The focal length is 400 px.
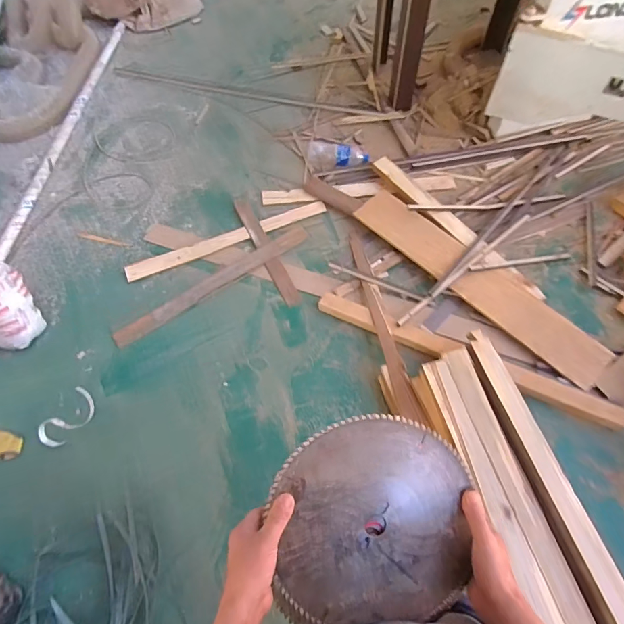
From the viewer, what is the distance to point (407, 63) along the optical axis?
2088mm

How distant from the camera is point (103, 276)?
1.75m

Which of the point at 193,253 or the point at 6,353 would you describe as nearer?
the point at 6,353

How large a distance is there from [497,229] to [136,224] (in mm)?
1678

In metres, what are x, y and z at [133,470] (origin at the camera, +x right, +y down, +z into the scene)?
(-0.606, 0.541, 1.343)

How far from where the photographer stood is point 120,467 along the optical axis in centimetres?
135.3

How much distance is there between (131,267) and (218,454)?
36.19 inches

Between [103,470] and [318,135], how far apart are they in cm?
182.6

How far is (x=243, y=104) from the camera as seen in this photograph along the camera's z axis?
233.8cm

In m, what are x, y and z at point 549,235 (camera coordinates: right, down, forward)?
(1.088, -0.346, 1.816)

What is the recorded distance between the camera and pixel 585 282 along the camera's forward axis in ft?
5.55

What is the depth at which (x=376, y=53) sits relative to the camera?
7.990 ft

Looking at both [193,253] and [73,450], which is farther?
[193,253]

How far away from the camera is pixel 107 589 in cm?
115.3

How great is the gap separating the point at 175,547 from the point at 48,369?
81.7 cm

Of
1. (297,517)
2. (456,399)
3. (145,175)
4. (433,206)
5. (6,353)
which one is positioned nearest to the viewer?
(297,517)

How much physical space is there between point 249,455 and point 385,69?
230.4cm

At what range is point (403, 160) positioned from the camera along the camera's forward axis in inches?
80.53

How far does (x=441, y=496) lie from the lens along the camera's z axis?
522 millimetres

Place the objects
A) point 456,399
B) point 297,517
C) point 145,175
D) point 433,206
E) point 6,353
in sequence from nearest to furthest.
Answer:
point 297,517 → point 456,399 → point 6,353 → point 433,206 → point 145,175

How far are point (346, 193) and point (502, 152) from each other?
2.946ft

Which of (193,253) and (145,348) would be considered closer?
(145,348)

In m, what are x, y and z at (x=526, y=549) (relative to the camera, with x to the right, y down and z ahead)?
(0.595, 0.657, 1.052)
